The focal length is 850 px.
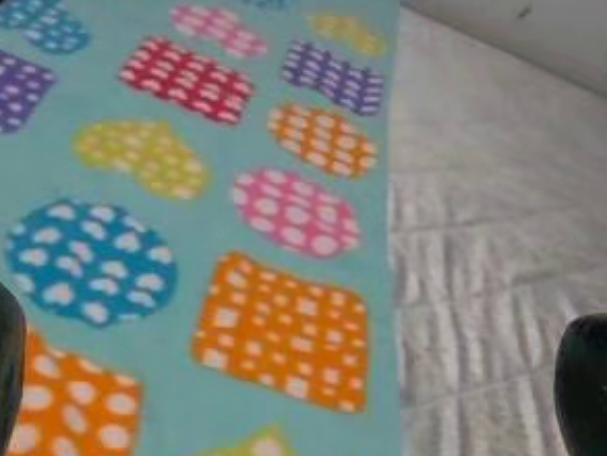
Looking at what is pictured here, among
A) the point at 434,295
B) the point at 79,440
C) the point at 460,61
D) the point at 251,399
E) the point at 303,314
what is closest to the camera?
the point at 79,440

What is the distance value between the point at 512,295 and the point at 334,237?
0.19 meters

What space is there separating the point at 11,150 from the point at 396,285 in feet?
1.16

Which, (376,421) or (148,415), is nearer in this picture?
(148,415)

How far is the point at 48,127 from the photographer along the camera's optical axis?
0.73 m

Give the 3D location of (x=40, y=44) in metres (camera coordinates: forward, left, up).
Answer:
(0.834, 0.263, 0.181)

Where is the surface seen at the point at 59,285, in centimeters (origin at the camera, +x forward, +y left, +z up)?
(58.5, 17.4, -4.1)

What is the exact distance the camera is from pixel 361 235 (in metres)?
0.81

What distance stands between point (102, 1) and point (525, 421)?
25.39 inches

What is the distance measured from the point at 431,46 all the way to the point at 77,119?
2.371 feet

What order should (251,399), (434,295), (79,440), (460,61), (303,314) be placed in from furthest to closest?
(460,61), (434,295), (303,314), (251,399), (79,440)

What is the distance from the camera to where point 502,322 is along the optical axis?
2.611 feet

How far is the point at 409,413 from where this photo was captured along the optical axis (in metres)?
0.64

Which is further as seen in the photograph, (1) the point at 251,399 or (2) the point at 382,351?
(2) the point at 382,351

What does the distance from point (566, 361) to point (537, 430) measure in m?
0.63

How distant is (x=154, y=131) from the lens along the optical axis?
2.614 ft

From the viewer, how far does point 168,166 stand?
2.502ft

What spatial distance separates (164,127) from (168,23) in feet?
0.76

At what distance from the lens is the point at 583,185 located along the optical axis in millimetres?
1146

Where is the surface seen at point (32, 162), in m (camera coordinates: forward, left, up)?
(0.681, 0.223, 0.052)

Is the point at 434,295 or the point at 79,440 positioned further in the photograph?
the point at 434,295

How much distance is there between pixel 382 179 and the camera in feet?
3.00

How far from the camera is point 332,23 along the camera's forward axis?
1.21m
